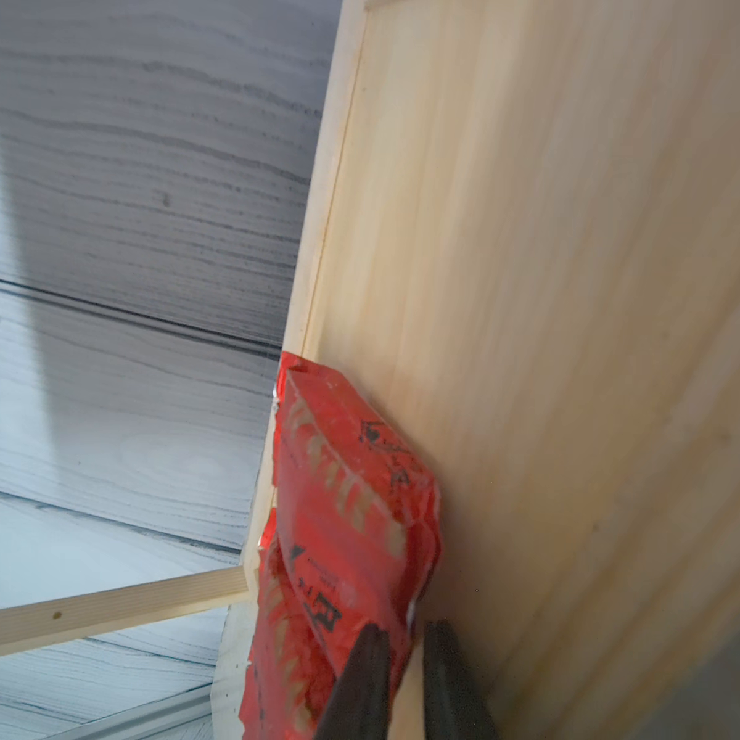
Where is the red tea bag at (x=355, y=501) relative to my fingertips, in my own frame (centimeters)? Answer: Left 1 centimeter, up 3 centimeters, forward 1 centimeter.
